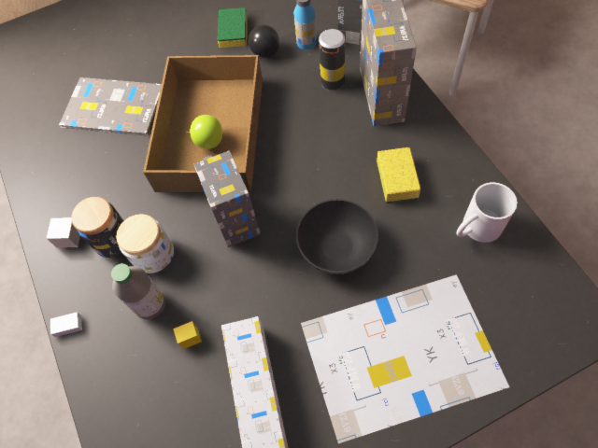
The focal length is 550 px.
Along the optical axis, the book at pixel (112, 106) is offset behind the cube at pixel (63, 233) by 18 cm.
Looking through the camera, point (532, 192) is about 203 cm away.
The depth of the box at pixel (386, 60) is 100 cm.
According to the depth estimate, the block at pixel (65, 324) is 99 cm from the camera.
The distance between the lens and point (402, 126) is 116 cm.
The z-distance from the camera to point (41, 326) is 192 cm.
